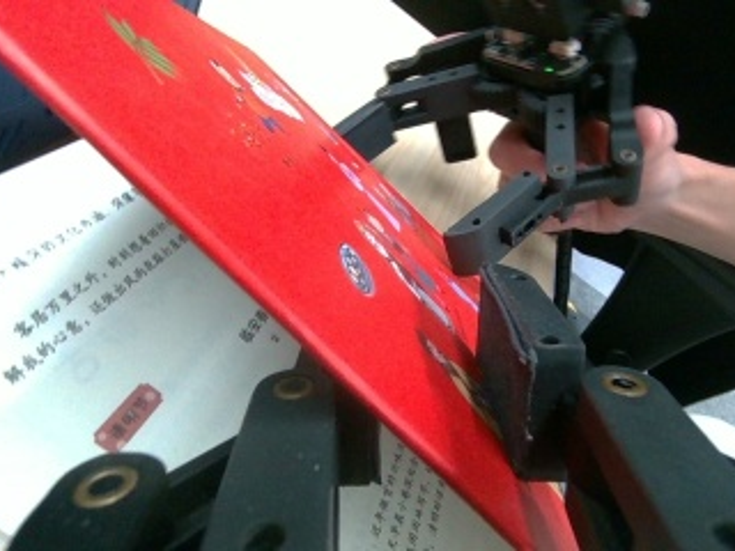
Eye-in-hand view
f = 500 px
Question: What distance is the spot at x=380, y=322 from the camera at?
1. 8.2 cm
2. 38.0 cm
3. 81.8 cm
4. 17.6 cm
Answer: 1

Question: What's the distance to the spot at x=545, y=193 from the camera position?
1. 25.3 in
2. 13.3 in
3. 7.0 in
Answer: 3

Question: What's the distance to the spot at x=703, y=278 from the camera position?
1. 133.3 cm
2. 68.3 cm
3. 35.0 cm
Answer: 3

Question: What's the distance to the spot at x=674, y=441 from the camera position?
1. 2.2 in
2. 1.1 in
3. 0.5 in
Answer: 1

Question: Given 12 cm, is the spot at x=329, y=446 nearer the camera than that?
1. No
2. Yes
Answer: 2

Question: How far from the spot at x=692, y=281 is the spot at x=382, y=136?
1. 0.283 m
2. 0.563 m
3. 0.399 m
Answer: 1

